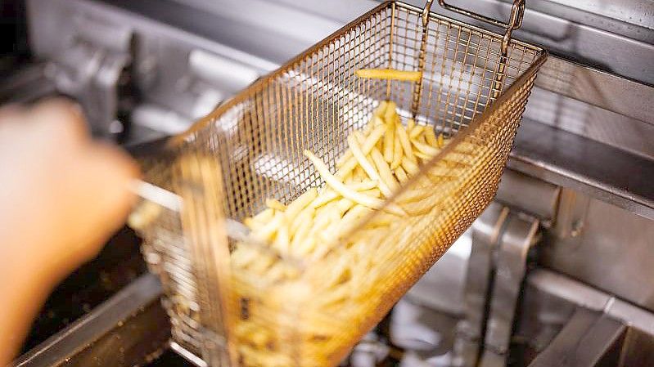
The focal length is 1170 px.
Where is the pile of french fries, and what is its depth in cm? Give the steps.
Location: (348, 188)
Opposite edges: (240, 266), (431, 127)
Size in the image = sqrt((431 - 240)^2 + (266 - 127)^2) = 236 px
Real size: about 19.3 cm
Distance from the camera = focal length * real size / size in the image = 1170 * 19.3 / 236 = 95.7 cm
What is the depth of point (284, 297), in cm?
80.8
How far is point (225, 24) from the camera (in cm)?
132.7
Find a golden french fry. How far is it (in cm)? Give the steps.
Location: (345, 188)
Opposite edges: (304, 155), (402, 214)
Size in the image = sqrt((402 - 304)^2 + (214 - 155)^2) = 114 px
Real size: about 9.2 cm
Distance from the camera = focal length * real size / size in the image = 1170 * 9.2 / 114 = 94.4 cm
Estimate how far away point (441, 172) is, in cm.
91.1
